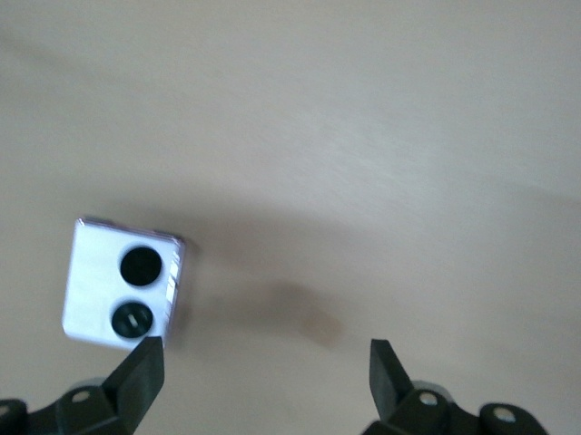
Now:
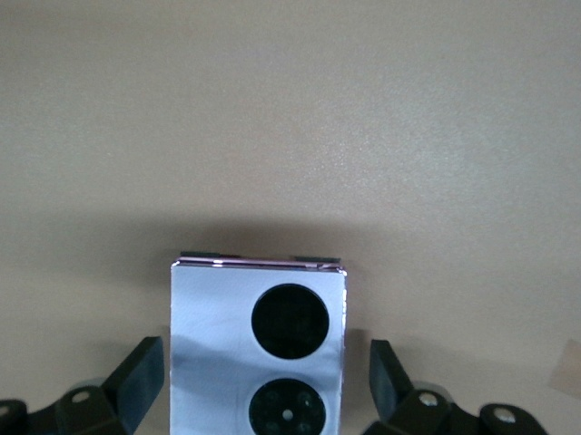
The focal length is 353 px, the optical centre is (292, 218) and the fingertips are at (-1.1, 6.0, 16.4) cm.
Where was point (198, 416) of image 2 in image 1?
[80, 315]
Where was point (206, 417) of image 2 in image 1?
[85, 316]
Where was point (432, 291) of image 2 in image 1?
[237, 269]
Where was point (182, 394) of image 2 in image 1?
[73, 301]
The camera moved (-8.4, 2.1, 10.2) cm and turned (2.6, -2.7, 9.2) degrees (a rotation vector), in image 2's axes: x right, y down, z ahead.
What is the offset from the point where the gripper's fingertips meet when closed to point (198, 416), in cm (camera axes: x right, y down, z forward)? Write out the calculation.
Same point in image 1: (80, 315)
Lens distortion: small
With the camera's turn undone = (80, 315) rotated by (-2.6, 2.7, -9.2) degrees = (118, 361)
Shift in x = 118 - 198 = -80 px
Pixels from centre = 118 - 292 = -174 px
Depth = (focal length * move right - pixels from centre * move ahead) / shift = (353 * (-8.4) - (-174) * 10.2) / (-80) = (-2965.2 - (-1774.8)) / (-80) = -1190.4 / (-80) = 14.9 cm
Right of the camera = (x - centre x) * depth / focal length = (198 - 292) * 14.9 / 353 = -4.0 cm
Down from the camera = (y - centre y) * depth / focal length = (416 - 218) * 14.9 / 353 = 8.4 cm
From the fingertips = (right, down, depth) - fingertips = (-4.0, 8.4, 14.9) - (-1.1, 6.0, 16.4) = (-2.9, 2.4, -1.5) cm
Is that point where the fingertips would close? no
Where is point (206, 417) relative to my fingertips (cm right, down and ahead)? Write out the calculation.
Same point in image 1: (85, 316)
Lens distortion: small
With the camera's turn undone = (85, 316) rotated by (-2.6, 2.7, -9.2) degrees = (123, 361)
Shift in x = 123 - 206 = -83 px
Pixels from centre = 123 - 292 = -169 px
Depth = (focal length * move right - pixels from centre * move ahead) / shift = (353 * (-8.4) - (-169) * 10.2) / (-83) = (-2965.2 - (-1723.8)) / (-83) = -1241.4 / (-83) = 15.0 cm
Right of the camera = (x - centre x) * depth / focal length = (206 - 292) * 15.0 / 353 = -3.7 cm
Down from the camera = (y - centre y) * depth / focal length = (417 - 218) * 15.0 / 353 = 8.5 cm
From the fingertips = (right, down, depth) - fingertips = (-3.7, 8.5, 15.0) - (-1.1, 6.0, 16.4) = (-2.6, 2.5, -1.4) cm
Is that point where the fingertips would close? no
